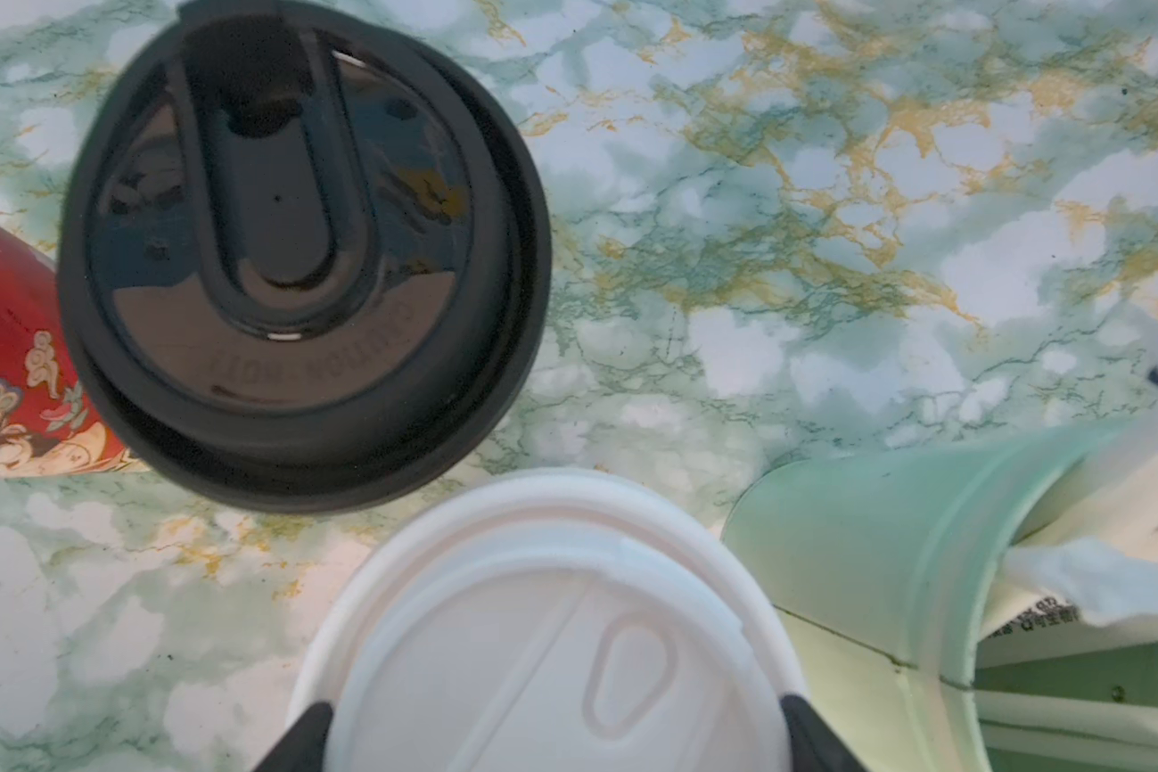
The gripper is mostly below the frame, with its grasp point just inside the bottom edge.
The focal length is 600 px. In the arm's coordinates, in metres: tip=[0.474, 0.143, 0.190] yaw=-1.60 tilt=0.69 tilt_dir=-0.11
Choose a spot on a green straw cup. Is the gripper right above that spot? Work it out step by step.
Green straw cup: pixel (893, 578)
Going straight down, the gripper lands at: (536, 735)
Offset right in the image ~ 0.094 m
Offset up in the image ~ 0.021 m
Image right, in the arm's axes = (cos(yaw), sin(yaw)) = (cos(-1.60), sin(-1.60)) = (-0.029, -1.000)
Image up, in the arm's axes = (-sin(yaw), cos(yaw)) = (1.000, -0.029)
Move = offset right * image right + offset up * image up = 0.094 * (-0.029, -1.000) + 0.021 * (1.000, -0.029) = (0.018, -0.095) m
Goal = tip + move = (0.474, 0.143) + (0.018, -0.095) = (0.492, 0.048) m
Length of the move = sqrt(0.018**2 + (-0.095)**2) = 0.097 m
Lined up (within 0.02 m)? 0.097 >= 0.02, so no
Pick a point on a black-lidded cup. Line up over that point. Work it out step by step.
Black-lidded cup: pixel (291, 243)
Going straight down, the gripper lands at: (536, 735)
Offset right in the image ~ -0.041 m
Offset up in the image ~ 0.072 m
Image right, in the arm's axes = (cos(yaw), sin(yaw)) = (cos(-1.60), sin(-1.60)) = (-0.029, -1.000)
Image up, in the arm's axes = (-sin(yaw), cos(yaw)) = (1.000, -0.029)
Move = offset right * image right + offset up * image up = -0.041 * (-0.029, -1.000) + 0.072 * (1.000, -0.029) = (0.073, 0.039) m
Goal = tip + move = (0.474, 0.143) + (0.073, 0.039) = (0.547, 0.182) m
Length of the move = sqrt(0.073**2 + 0.039**2) = 0.083 m
Lined up already (within 0.02 m)? 0.083 >= 0.02, so no
